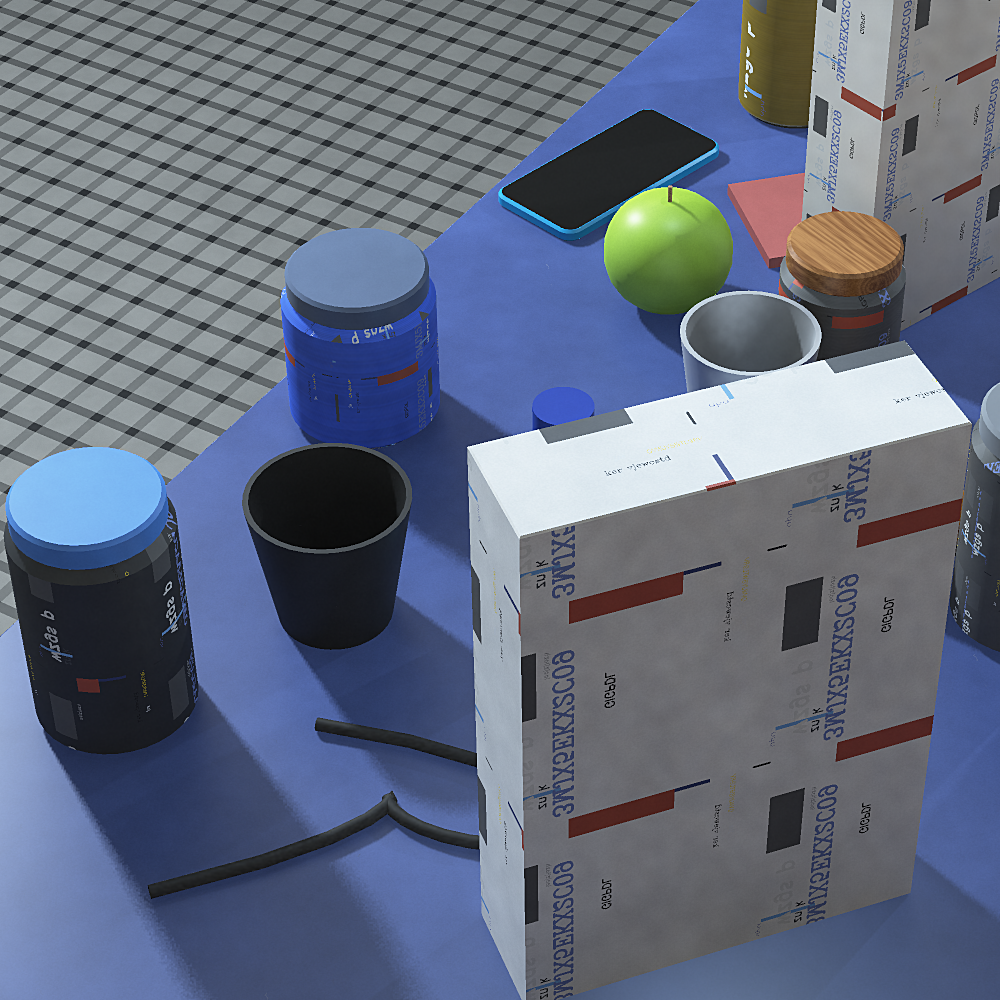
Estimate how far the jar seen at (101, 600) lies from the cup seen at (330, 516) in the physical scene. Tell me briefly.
It comes to 0.18 metres.
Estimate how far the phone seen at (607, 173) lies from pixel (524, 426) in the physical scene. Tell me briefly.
It comes to 0.25 metres.
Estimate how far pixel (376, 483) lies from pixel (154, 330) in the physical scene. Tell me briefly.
It comes to 1.39 metres.
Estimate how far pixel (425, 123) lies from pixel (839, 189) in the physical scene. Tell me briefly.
It comes to 1.56 metres.
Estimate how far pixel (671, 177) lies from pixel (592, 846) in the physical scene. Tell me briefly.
It comes to 0.65 metres.
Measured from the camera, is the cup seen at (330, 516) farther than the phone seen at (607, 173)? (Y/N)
N
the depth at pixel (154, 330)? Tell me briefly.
About 2.68 metres.
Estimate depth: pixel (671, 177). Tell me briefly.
Somewhere near 1.64 metres.
